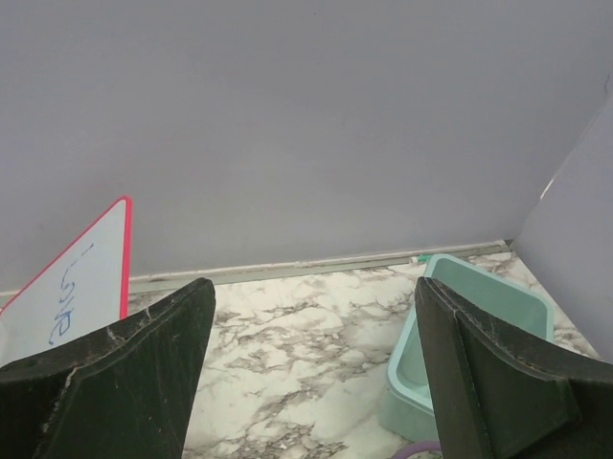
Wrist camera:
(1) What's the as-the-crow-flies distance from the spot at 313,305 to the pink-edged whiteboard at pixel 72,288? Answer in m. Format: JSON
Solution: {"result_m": 0.391}
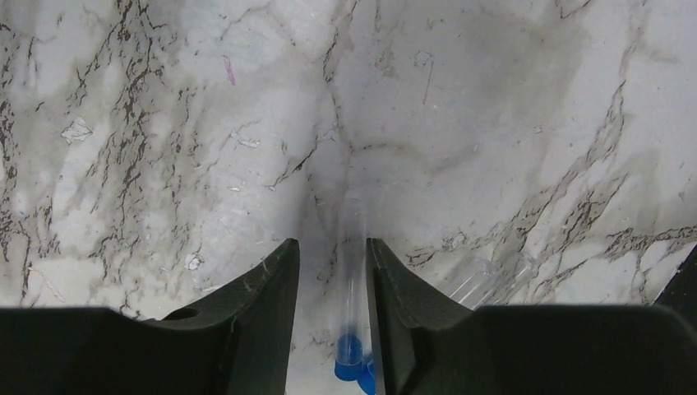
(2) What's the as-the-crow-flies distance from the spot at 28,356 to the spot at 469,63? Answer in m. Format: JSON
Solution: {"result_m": 0.155}
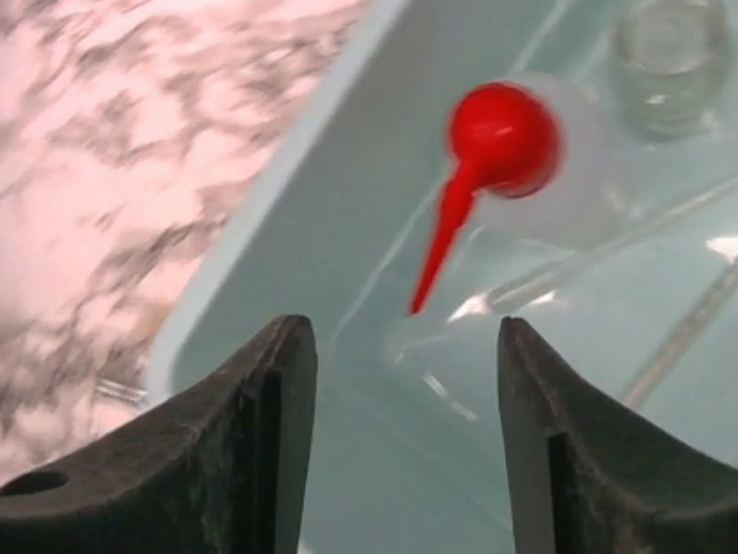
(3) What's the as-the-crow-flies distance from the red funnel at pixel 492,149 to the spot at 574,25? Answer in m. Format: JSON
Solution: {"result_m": 0.142}
